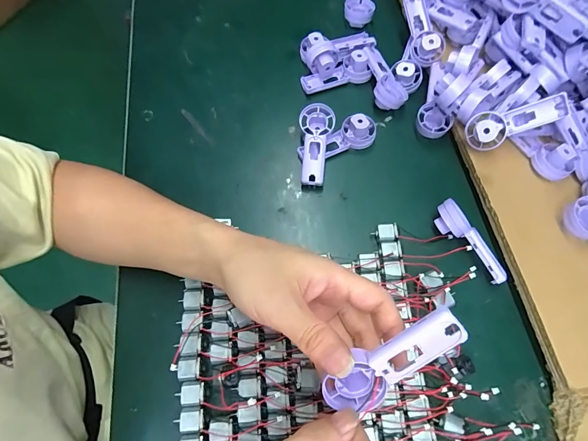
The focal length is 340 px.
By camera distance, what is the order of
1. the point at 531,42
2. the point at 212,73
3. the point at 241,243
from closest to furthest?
the point at 241,243 < the point at 531,42 < the point at 212,73

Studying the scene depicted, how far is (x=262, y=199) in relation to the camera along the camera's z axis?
377 millimetres

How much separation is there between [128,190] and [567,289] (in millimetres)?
411

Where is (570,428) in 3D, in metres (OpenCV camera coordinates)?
(0.236, 0.177, 0.276)

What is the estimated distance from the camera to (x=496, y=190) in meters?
0.34

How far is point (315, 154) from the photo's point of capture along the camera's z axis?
372 mm

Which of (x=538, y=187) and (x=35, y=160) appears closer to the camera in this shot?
(x=35, y=160)

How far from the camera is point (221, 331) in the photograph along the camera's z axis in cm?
30.7

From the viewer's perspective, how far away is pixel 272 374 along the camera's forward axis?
0.30m

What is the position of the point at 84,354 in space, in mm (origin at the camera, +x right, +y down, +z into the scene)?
(-244, 157, 415)

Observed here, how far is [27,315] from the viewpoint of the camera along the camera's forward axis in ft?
0.97

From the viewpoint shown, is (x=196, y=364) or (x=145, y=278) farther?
(x=145, y=278)

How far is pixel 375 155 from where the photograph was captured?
39.9 centimetres

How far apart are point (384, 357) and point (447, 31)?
415 millimetres

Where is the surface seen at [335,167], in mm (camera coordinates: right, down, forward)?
(49, -61, 390)

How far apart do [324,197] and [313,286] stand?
0.17 metres

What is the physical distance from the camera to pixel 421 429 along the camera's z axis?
27.2 cm

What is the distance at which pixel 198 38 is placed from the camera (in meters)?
0.48

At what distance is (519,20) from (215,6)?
0.39 meters

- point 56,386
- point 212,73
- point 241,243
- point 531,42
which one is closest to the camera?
point 241,243

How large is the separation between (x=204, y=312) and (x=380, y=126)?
28.8cm

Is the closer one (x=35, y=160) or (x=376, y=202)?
(x=35, y=160)

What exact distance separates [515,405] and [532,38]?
357mm
